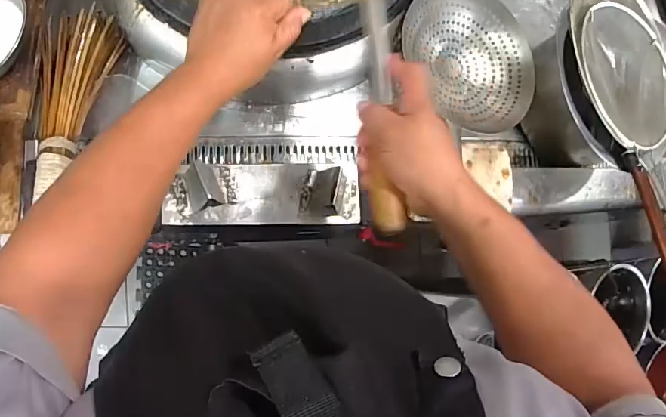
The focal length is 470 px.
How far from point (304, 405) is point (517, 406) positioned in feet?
0.359

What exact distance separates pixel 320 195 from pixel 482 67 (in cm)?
34.9

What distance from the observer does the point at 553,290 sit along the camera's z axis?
320mm

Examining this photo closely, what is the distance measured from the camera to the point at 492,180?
610mm

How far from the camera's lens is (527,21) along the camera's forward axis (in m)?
0.746

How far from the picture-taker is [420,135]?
35.0cm

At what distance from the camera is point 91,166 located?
28.1cm

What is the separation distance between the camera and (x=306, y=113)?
1046 millimetres

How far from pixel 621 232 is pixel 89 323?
1.982 metres

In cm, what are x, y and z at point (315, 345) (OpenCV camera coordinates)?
(-0.7, 6.1, 20.2)

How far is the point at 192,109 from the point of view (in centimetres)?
35.6

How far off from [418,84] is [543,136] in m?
0.464

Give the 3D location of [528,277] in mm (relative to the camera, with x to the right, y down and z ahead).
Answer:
(147, 53, 328)

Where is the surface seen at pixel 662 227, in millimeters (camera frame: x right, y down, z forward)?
(480, 35, 554)

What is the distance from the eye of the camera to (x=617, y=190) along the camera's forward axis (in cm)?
75.0

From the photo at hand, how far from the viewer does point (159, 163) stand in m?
0.333
